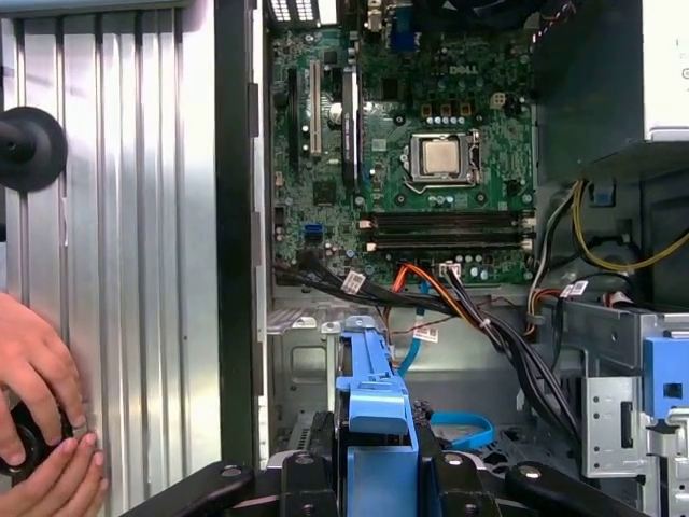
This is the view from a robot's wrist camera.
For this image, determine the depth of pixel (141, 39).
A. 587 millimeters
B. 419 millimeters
B
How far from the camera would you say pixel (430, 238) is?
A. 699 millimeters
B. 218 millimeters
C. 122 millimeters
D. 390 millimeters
D
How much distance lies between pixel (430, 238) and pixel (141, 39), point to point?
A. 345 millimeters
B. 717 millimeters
A
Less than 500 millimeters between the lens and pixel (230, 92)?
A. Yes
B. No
A
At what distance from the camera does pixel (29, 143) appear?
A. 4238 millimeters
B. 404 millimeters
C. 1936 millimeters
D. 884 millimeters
B
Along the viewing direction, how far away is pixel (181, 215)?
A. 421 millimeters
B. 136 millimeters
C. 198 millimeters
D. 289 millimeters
A
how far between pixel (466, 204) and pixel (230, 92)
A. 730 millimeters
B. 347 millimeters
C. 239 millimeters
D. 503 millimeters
C
